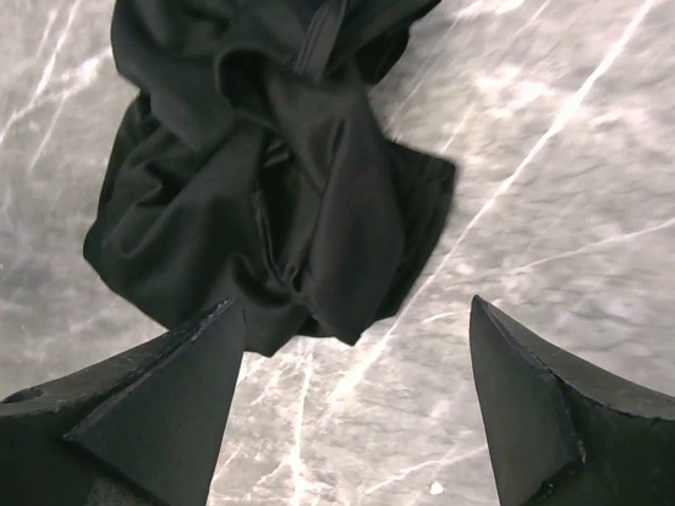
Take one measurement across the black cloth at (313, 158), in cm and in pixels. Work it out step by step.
Actual span ≈ 20.5 cm
Opposite edges: (110, 158), (439, 158)
Apparent span = 439 - 110 = 329 px
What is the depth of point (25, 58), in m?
0.315
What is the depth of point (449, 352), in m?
0.281
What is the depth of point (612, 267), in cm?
26.3
